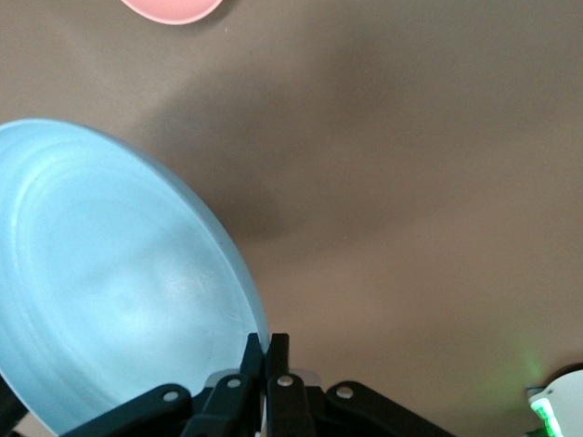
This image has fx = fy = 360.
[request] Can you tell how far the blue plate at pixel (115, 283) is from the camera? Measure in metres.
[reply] 0.187 metres.
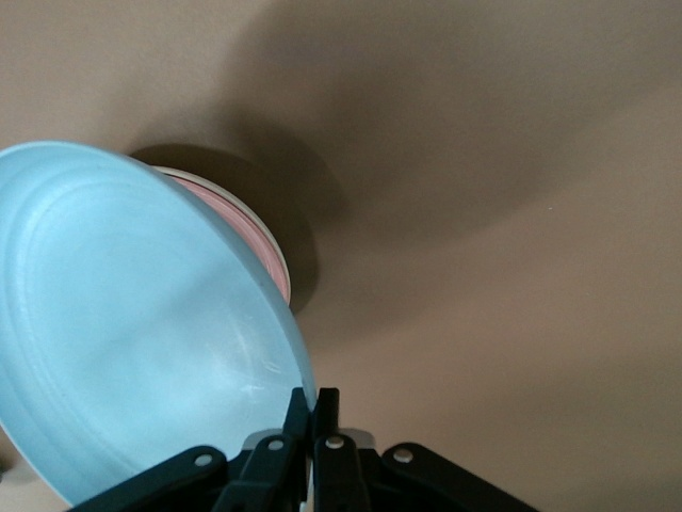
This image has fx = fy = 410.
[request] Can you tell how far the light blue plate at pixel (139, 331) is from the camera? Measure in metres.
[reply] 0.190 metres.
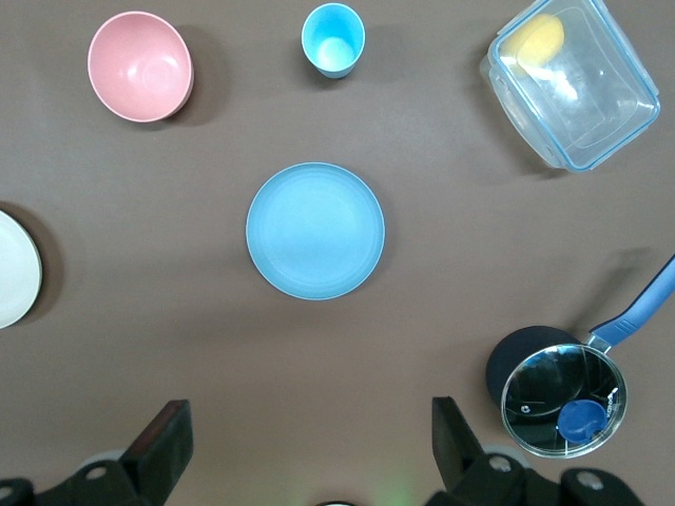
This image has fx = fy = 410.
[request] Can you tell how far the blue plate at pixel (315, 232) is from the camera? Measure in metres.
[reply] 0.609 metres.
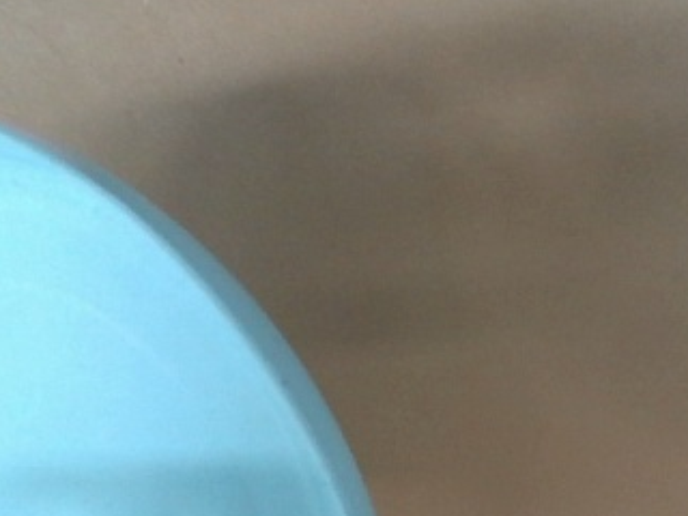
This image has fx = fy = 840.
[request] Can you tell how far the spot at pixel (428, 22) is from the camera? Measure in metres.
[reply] 0.374 metres.
